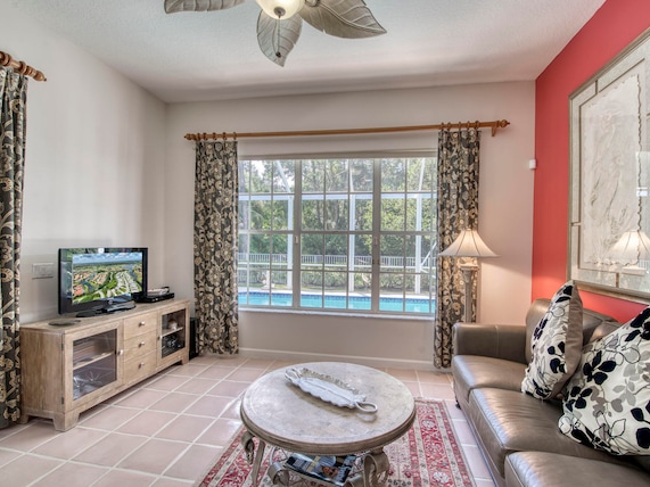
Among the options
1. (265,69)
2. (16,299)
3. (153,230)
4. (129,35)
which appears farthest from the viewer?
(153,230)

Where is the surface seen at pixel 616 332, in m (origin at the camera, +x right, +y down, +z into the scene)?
(1.28, 0.39, 1.34)

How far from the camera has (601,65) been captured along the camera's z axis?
202cm

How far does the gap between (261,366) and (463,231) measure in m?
2.33

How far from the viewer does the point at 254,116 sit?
336 centimetres

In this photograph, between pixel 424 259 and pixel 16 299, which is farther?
pixel 424 259

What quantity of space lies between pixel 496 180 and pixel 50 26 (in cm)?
388

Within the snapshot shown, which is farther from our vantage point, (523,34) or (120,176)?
(120,176)

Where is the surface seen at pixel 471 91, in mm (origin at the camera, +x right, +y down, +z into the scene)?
(1426, -1474, 2978)

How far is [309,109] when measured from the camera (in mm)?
3249

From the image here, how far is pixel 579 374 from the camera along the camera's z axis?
1.43 metres

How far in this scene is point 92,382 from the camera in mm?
2252

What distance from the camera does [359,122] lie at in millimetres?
3154

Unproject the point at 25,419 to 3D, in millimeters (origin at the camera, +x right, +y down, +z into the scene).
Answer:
(-1992, 1171, 2081)

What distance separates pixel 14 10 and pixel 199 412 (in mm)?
3078

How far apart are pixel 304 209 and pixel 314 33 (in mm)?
1605

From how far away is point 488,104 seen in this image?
2.96 m

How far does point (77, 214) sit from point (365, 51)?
2.73m

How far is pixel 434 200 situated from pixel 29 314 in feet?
11.4

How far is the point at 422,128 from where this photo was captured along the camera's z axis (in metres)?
2.95

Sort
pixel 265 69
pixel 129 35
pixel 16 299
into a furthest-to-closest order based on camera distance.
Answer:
1. pixel 265 69
2. pixel 129 35
3. pixel 16 299

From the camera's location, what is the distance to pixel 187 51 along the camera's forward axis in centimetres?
259
